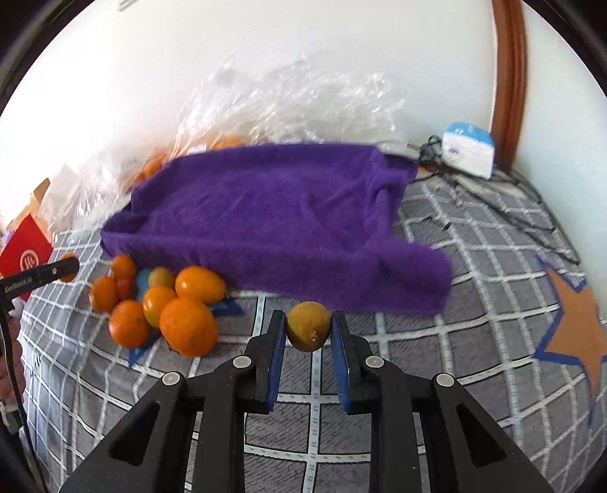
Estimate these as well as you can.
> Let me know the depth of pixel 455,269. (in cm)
Maybe 16.2 cm.
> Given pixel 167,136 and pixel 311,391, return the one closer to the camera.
That's pixel 311,391.
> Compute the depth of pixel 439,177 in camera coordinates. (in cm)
Approximately 27.8 cm.
